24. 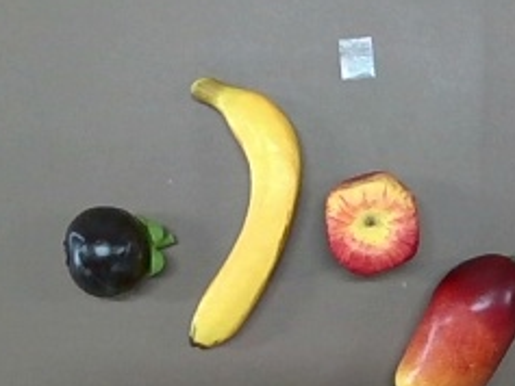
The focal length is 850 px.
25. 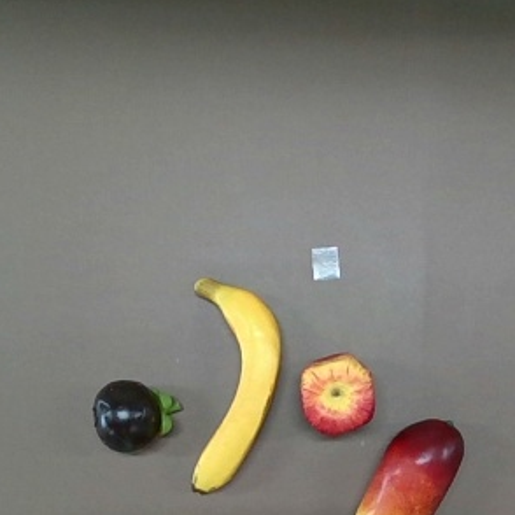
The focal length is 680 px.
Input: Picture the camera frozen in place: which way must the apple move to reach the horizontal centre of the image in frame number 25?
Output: left
